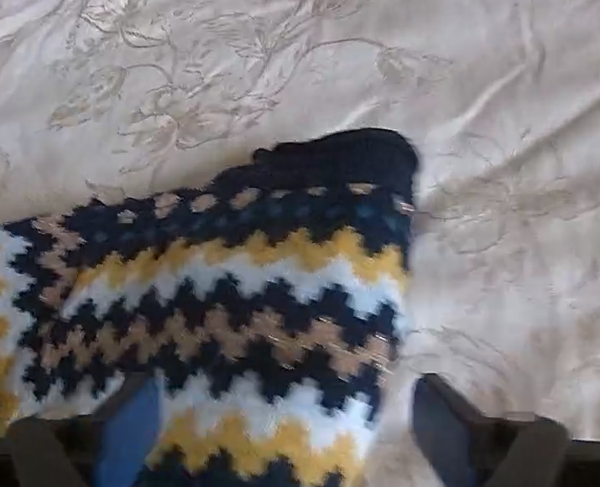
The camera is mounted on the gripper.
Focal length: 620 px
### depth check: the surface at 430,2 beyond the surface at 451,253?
Yes

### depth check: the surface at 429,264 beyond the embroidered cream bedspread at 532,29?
No

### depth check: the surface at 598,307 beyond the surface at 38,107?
No

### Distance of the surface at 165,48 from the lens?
Approx. 390 mm

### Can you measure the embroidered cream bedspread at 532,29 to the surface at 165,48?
Approx. 230 mm

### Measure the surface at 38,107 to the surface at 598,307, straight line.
Approx. 369 mm

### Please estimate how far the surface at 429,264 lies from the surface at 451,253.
Approx. 10 mm

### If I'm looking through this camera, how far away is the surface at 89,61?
Approx. 412 mm

